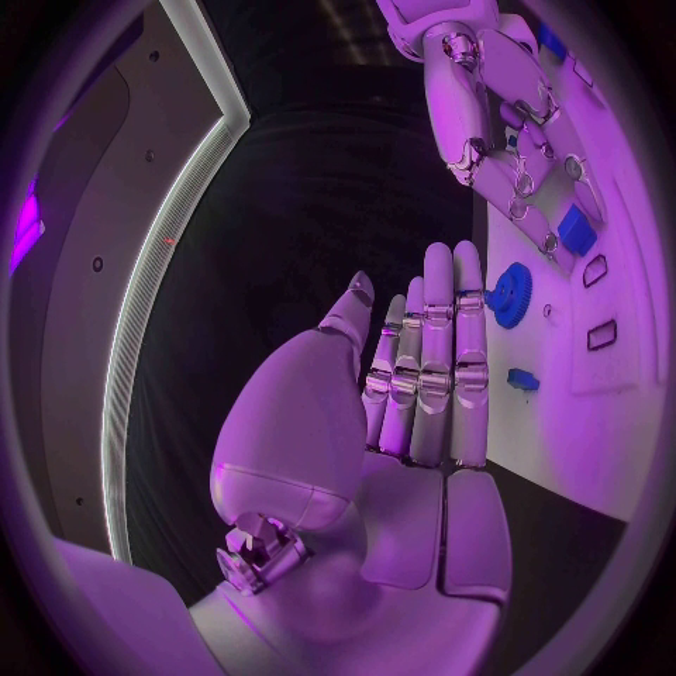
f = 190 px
depth of the point at x=444, y=185 (inches) ... 25.6
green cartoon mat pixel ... Not in the image
range the point at x=203, y=433 to the point at x=214, y=280 (inches) ... 22.3
gear pixel ... x=510, y=295
